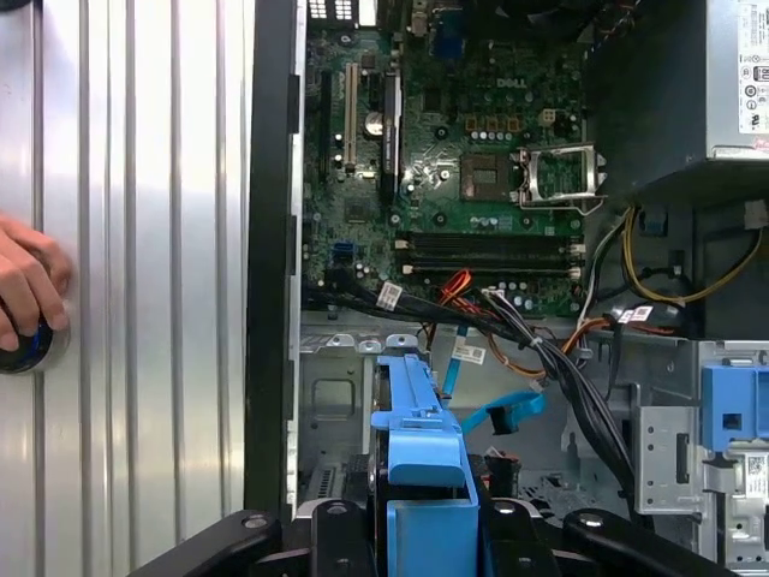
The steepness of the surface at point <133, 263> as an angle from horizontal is 0 deg.
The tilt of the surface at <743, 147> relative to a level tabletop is 2 deg.
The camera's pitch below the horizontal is 87 deg.
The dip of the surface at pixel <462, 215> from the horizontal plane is 1 deg.
